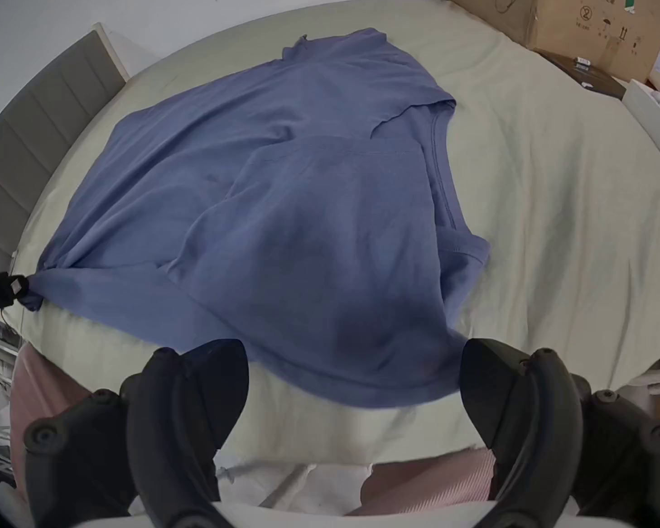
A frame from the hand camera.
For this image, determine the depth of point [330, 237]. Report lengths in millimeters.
169 mm

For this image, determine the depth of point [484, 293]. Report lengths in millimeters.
156 mm

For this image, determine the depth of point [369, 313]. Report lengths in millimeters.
150 mm

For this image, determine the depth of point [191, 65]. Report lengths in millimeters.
506 mm

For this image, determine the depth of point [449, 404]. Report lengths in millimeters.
135 mm

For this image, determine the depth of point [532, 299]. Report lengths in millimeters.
145 mm

